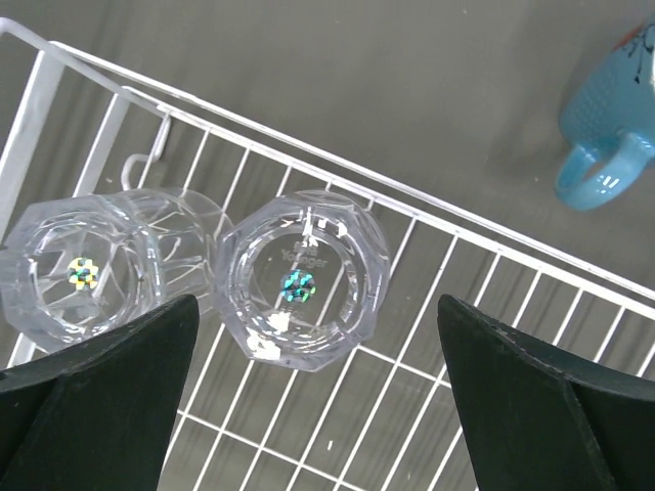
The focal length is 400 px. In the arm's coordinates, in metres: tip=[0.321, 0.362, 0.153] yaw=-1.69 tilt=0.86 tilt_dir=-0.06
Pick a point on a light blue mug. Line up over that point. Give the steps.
Light blue mug: at (608, 118)
Spot straight below the gripper: (318, 301)
Error right in the picture ≈ 0.144 m
Error up in the picture ≈ 0.089 m
Picture right, in the arm's axes = (cos(yaw), sin(yaw)) = (cos(-1.69), sin(-1.69)) = (-0.119, -0.993)
Picture up, in the arm's axes = (-sin(yaw), cos(yaw)) = (0.993, -0.119)
Move = error right × picture right + error up × picture up = 0.144 × (-0.119, -0.993) + 0.089 × (0.993, -0.119) = (0.071, -0.154) m
Target = tip + move = (0.321, 0.362) + (0.071, -0.154) = (0.392, 0.208) m
Length of the move = √(0.071² + (-0.154)²) = 0.170 m
Lined up to begin with (within 0.02 m)? 0.170 ≥ 0.02, so no
